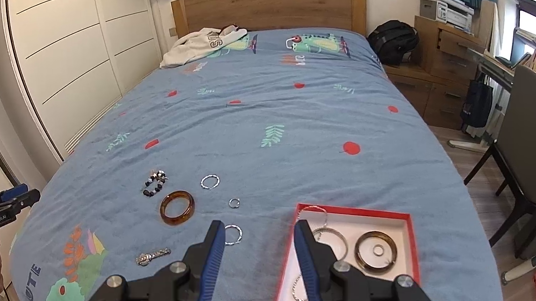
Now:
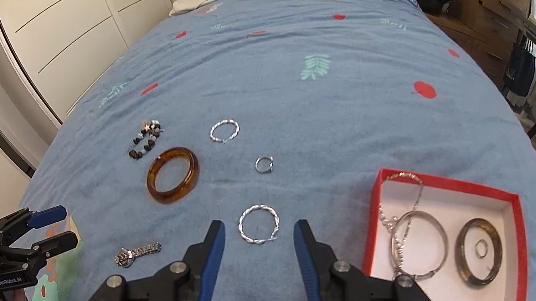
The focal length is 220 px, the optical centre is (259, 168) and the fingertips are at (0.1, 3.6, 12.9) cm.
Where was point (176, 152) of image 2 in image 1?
[179, 193]
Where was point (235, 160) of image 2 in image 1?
[216, 200]
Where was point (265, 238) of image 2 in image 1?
[234, 242]
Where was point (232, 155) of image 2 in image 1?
[215, 197]
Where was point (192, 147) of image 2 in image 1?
[189, 191]
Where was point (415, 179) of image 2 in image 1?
[320, 209]
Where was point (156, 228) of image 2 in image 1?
[167, 239]
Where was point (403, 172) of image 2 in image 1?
[311, 205]
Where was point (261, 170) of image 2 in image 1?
[232, 206]
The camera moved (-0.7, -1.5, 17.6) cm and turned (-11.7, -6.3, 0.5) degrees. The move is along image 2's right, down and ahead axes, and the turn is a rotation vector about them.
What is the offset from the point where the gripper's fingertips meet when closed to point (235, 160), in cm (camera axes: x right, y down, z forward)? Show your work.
Match in image 1: (216, 200)
Lens distortion: small
With the camera's turn undone = (216, 200) rotated by (11.7, 6.3, -0.5) degrees = (241, 155)
Parallax in x = 241 - 235 = 6 px, too small to triangulate
Estimated depth ≈ 25.7 cm
Right of the camera = (x - centre x) * depth / focal length = (235 - 259) * 25.7 / 220 = -2.8 cm
Down from the camera = (y - centre y) * depth / focal length = (160 - 168) * 25.7 / 220 = -0.9 cm
Offset = (right, down, depth) - fingertips = (-2.8, -0.9, 25.7) - (0.1, 3.6, 12.9) = (-2.9, -4.5, 12.8) cm
Is that point where the fingertips would close? no
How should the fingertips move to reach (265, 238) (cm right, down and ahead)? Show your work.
Match in image 1: (234, 242)
Lens distortion: too large to triangulate
Estimated depth ≈ 19.5 cm
Right of the camera ≈ 0.6 cm
Down from the camera ≈ 6.4 cm
Offset = (right, down, depth) - fingertips = (0.6, 6.4, 19.5) - (0.1, 3.6, 12.9) = (0.5, 2.8, 6.6) cm
Is that point where the fingertips would close? no
